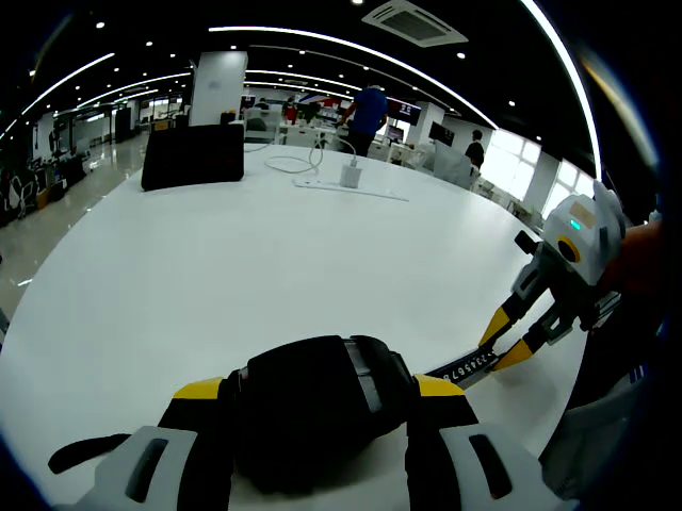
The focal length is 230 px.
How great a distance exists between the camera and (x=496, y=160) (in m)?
4.004

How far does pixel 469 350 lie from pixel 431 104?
260.38 inches

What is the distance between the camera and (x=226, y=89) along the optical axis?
3.360 meters

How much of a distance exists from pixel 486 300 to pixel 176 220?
45.7cm

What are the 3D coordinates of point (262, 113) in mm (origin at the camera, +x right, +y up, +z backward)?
(-902, 2090, -2424)

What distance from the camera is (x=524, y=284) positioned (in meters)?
0.170

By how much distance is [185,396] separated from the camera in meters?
0.072

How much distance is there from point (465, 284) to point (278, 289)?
259 mm

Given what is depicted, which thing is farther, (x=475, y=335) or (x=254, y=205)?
(x=254, y=205)

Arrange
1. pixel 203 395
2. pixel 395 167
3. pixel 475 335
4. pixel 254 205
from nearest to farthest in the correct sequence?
pixel 203 395 → pixel 475 335 → pixel 254 205 → pixel 395 167

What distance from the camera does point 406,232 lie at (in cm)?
37.7

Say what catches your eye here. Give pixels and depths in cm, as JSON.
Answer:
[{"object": "black tape measure", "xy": [314, 421], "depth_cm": 6.5}]

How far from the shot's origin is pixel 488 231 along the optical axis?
1.845ft

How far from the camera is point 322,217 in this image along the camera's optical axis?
1.140 feet

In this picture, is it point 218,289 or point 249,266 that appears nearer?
point 218,289

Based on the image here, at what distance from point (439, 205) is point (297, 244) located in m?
0.516

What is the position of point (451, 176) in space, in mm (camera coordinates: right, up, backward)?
(979, 750, -1532)

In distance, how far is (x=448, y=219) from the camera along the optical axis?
20.24 inches
